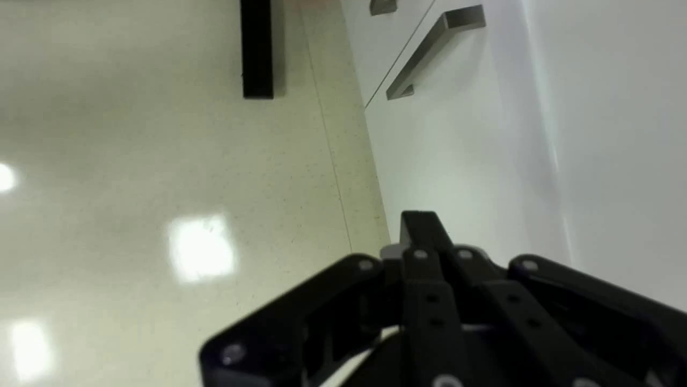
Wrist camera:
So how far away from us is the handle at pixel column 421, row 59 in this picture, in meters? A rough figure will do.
That's 0.33 m.
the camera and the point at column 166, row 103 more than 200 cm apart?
no
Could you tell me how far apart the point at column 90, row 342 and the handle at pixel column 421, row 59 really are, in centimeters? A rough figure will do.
Approximately 112 cm.
